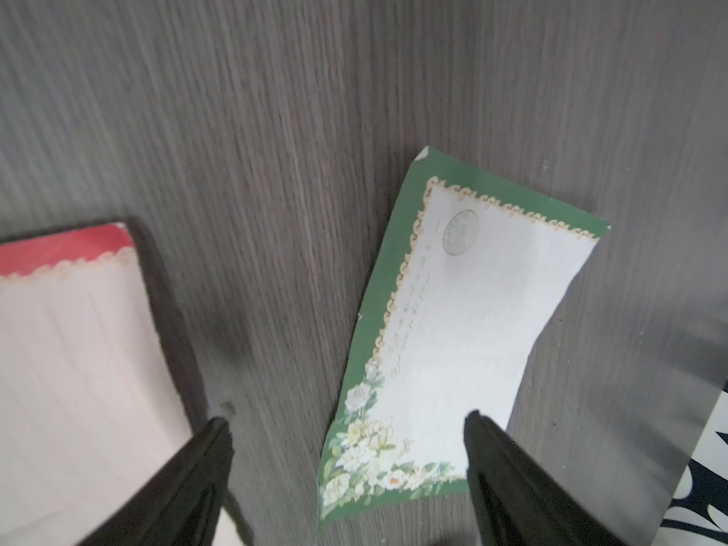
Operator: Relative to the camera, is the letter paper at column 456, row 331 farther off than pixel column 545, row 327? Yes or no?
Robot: No
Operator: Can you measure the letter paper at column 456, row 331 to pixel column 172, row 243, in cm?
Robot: 12.0 cm
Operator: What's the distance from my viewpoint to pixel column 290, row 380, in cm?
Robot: 11.7 cm
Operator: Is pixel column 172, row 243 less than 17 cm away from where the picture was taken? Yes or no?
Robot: Yes
